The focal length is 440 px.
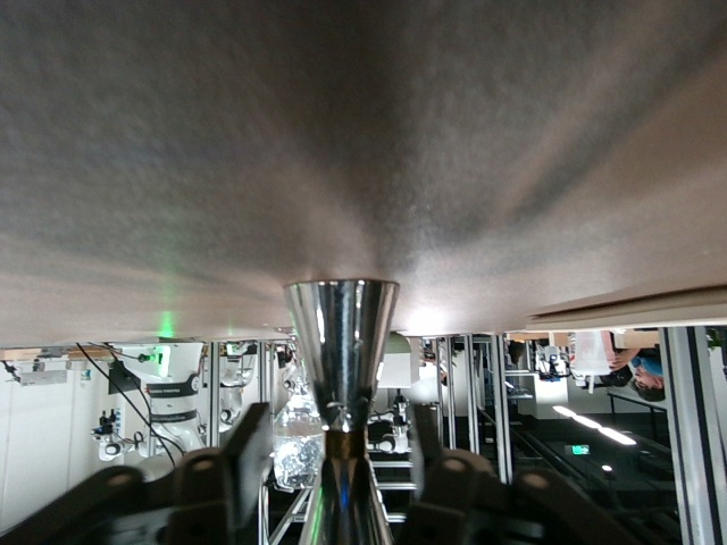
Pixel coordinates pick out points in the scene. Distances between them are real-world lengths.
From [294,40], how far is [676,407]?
70.7 cm

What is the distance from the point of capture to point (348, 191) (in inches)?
2.33

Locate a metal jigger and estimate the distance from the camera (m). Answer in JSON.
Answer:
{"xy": [341, 329], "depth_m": 0.139}

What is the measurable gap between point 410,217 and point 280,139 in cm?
3.4

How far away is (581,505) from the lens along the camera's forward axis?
0.098 meters

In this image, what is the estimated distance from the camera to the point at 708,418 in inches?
21.87

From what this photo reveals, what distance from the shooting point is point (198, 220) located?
0.232 feet

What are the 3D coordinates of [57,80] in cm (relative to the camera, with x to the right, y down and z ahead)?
(-2.4, -1.5, 3.3)

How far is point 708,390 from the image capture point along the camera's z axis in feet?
1.835

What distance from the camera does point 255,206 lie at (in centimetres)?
6.5

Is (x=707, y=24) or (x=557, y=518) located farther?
(x=557, y=518)

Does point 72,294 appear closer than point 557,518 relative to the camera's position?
No

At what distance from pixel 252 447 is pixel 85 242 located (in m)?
0.080

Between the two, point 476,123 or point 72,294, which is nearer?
point 476,123

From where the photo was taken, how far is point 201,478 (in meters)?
0.109

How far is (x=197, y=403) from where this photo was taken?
1163 millimetres

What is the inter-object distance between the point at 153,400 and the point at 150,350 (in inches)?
4.97

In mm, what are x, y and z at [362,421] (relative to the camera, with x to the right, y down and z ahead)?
(-1, 46, 139)
